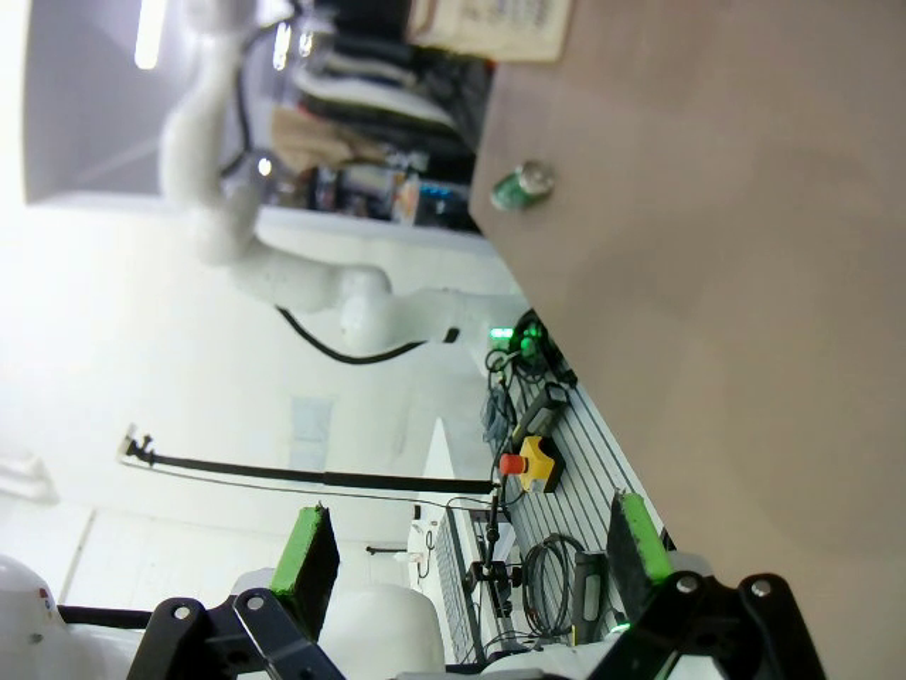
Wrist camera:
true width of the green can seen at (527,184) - 6 cm
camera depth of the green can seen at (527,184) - 69 cm
